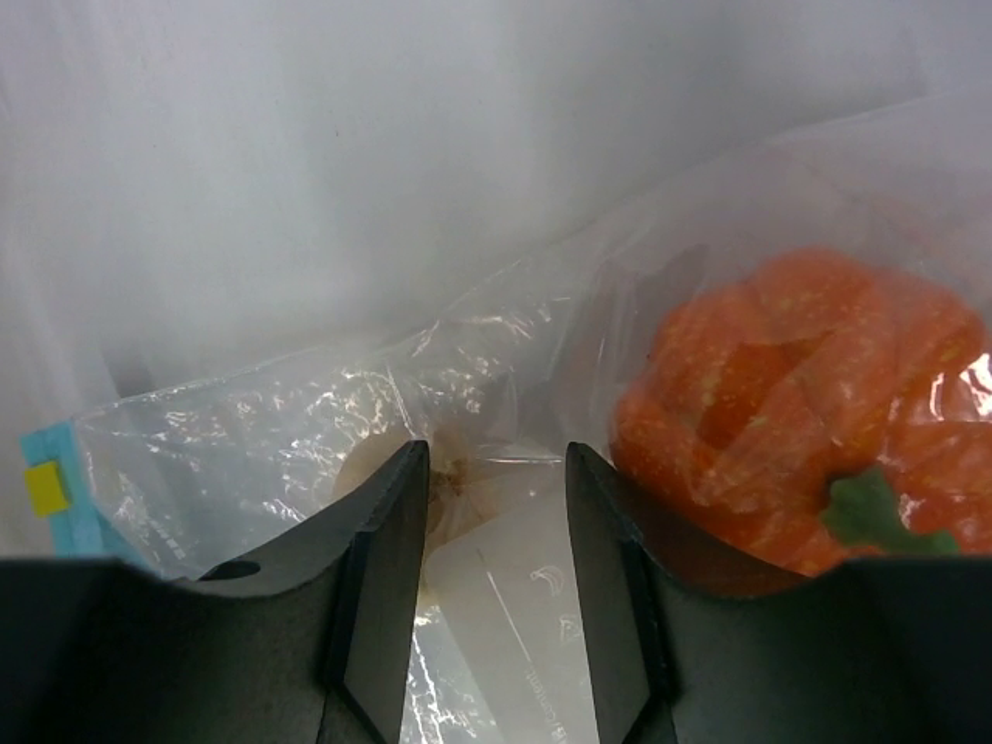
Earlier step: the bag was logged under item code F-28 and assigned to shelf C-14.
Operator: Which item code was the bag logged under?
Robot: F-28
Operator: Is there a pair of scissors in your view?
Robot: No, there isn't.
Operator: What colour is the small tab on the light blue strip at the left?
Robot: Yellow
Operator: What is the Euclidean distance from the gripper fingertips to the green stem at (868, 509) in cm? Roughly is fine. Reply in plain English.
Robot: About 8 cm straight-line.
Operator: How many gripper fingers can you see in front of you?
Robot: There are two gripper fingers in view.
